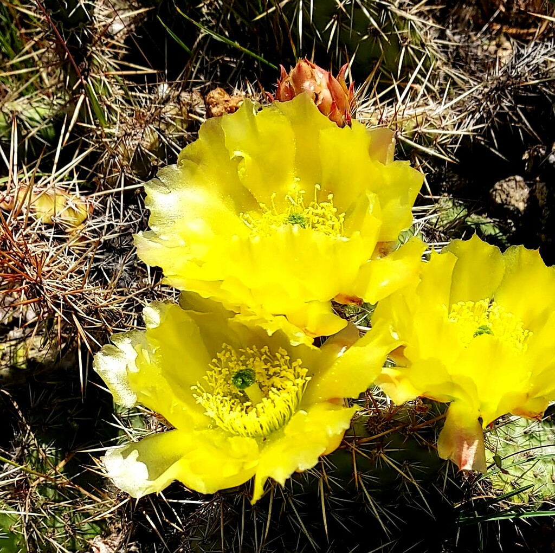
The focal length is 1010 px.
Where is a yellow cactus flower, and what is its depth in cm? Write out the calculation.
Pixel: (229, 399)
Endpoints: (120, 404), (369, 384)
Apparent size = sqrt((369 - 120)^2 + (404 - 384)^2) = 250 px
Physical size ≈ 5.4 cm
Depth = focal length * physical size / apparent size = 1010 * 5.4 / 250 = 21.8 cm
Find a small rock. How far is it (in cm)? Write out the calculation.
Pixel: (511, 192)
Endpoints: (491, 188), (528, 198)
Apparent size = sqrt((528 - 491)^2 + (198 - 188)^2) = 38 px
Physical size ≈ 1.1 cm
Depth = focal length * physical size / apparent size = 1010 * 1.1 / 38 = 29.2 cm
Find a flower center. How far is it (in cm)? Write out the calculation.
Pixel: (251, 390)
Endpoints: (194, 398), (309, 379)
Apparent size = sqrt((309 - 194)^2 + (398 - 379)^2) = 117 px
Physical size ≈ 2.6 cm
Depth = focal length * physical size / apparent size = 1010 * 2.6 / 117 = 22.4 cm
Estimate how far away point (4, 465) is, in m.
0.291
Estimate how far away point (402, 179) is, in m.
0.211
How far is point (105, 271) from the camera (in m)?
0.292
